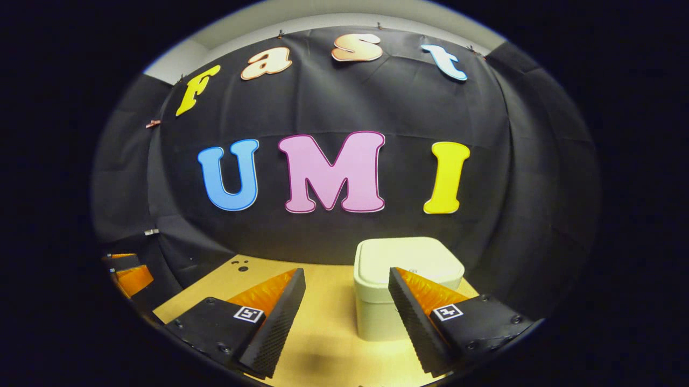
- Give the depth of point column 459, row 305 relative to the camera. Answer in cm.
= 6.1
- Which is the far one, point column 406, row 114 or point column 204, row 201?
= point column 204, row 201
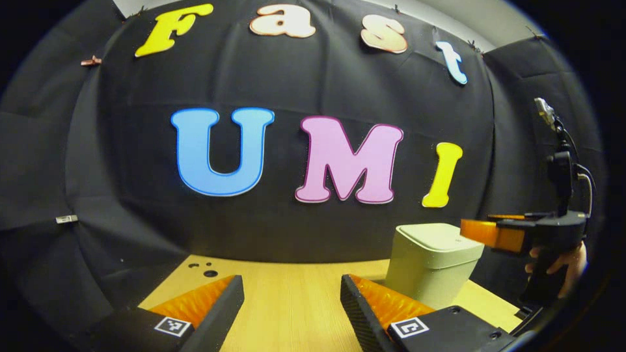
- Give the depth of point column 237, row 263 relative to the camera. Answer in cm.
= 72.1
